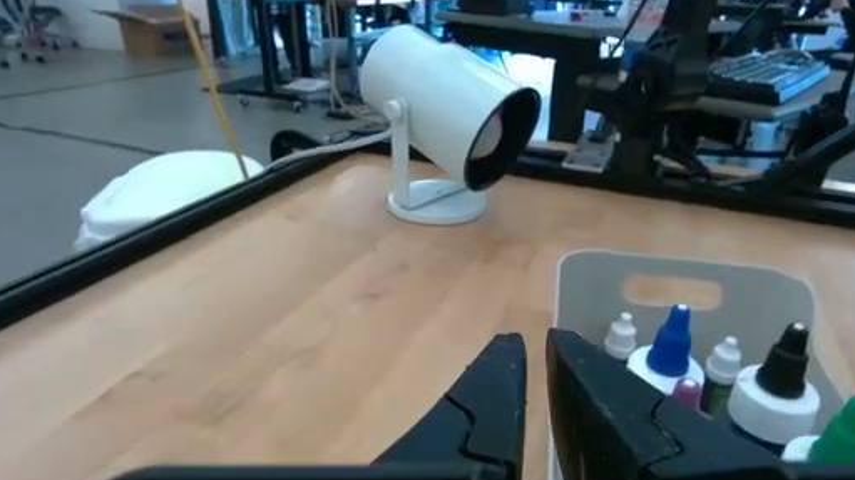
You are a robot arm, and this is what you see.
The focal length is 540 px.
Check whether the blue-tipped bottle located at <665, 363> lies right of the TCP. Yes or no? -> yes
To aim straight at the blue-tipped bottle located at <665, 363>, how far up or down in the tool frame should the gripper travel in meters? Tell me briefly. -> Roughly 0.052 m down.
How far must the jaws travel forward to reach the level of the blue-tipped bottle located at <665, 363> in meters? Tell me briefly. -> That'd be 0.078 m.
